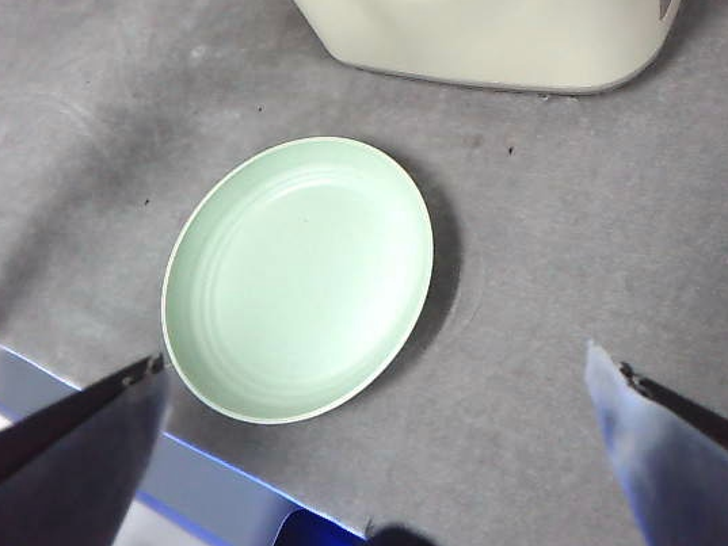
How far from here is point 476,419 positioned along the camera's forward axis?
1.140ft

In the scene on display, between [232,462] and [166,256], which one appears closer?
[232,462]

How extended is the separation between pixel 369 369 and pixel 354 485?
6.8cm

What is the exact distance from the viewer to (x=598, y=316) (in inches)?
13.36

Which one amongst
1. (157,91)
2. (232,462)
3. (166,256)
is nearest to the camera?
(232,462)

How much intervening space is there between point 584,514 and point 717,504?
0.243 metres

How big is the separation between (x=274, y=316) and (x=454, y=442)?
0.148 metres

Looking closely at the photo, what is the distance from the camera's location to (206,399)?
38.9cm

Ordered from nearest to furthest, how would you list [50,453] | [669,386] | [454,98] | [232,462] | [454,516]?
[50,453] < [669,386] < [454,516] < [232,462] < [454,98]

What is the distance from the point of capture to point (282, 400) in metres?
0.386

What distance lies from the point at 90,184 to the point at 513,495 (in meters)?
0.433

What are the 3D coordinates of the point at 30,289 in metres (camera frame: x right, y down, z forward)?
(-0.279, 0.013, 0.526)

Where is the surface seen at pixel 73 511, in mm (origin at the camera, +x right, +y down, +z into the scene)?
(-45, 37, 98)

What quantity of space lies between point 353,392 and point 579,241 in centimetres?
15.9

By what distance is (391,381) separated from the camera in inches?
14.75

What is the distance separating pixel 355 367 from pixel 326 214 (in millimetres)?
114

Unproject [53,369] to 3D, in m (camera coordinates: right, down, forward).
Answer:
(-0.240, 0.074, 0.487)

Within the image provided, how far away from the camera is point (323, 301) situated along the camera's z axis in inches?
15.98

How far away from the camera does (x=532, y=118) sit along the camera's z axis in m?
0.398

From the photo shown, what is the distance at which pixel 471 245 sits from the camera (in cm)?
38.3

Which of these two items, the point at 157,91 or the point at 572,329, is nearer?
the point at 572,329

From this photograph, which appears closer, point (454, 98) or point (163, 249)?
point (454, 98)

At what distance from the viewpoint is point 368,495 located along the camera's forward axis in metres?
0.358
